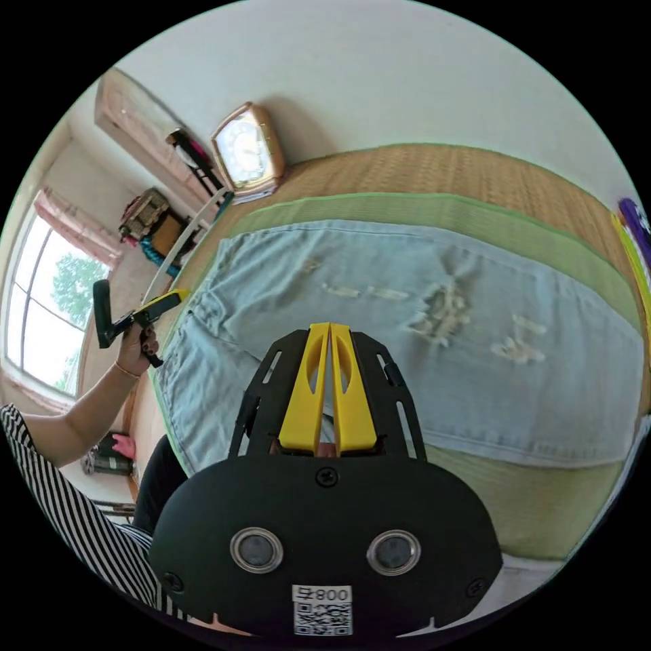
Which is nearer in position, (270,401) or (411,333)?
(270,401)

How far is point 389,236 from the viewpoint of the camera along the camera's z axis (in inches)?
11.89

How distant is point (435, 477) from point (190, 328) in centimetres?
58.9

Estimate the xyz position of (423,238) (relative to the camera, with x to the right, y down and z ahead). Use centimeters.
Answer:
(15.7, -15.1, 27.0)

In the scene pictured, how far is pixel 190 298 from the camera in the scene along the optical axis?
23.11 inches

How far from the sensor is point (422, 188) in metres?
0.318

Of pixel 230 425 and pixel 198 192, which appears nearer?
pixel 230 425

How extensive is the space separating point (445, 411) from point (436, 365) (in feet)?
0.185

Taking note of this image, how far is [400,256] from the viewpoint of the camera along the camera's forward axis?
277 millimetres

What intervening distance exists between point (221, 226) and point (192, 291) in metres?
0.377

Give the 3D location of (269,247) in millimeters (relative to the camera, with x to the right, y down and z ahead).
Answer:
(-149, -208, 442)

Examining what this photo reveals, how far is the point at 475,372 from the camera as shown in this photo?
0.180m

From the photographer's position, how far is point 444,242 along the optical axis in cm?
25.1

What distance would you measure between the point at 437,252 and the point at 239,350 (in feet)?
1.259

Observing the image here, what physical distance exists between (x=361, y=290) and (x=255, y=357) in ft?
0.695

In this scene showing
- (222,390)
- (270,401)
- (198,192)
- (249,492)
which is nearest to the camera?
(249,492)

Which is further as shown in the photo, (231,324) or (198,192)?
(198,192)

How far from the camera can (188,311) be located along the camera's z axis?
0.523 meters

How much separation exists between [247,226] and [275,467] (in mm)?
734

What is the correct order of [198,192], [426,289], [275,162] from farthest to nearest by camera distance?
[198,192], [275,162], [426,289]

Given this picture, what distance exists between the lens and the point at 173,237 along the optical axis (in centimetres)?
170.5

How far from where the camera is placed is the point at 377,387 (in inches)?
3.05

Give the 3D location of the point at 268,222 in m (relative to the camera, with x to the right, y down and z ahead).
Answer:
(-0.187, -0.339, 0.525)
